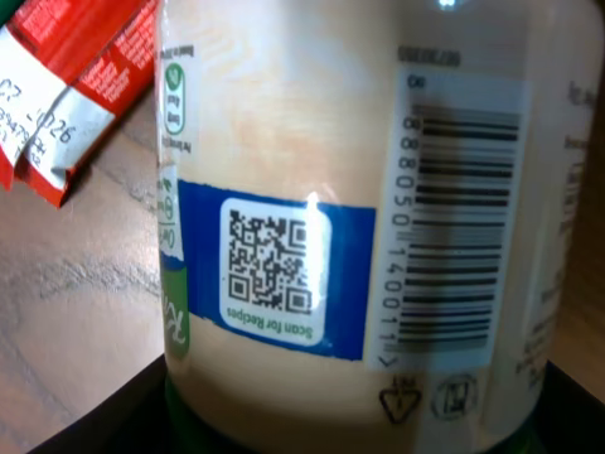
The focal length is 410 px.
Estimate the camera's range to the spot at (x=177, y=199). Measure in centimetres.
Depth: 6.5 centimetres.

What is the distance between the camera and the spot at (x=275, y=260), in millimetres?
Maybe 58 millimetres.

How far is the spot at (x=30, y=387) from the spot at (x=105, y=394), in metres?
The distance is about 0.022 metres.

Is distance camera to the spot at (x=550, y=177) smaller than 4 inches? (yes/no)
Yes.

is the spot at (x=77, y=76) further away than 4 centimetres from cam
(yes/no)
Yes.

